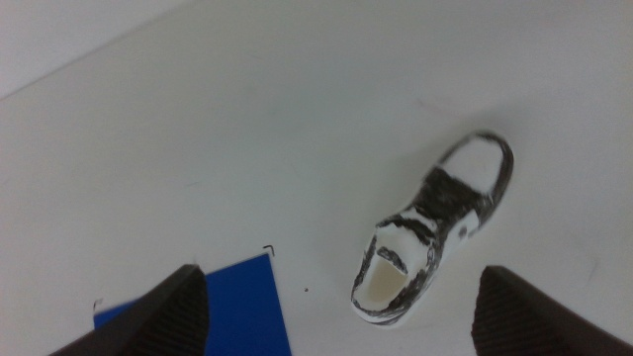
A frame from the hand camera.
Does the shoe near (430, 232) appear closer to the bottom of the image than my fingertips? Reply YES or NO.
NO

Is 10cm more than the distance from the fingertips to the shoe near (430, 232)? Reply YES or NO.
NO

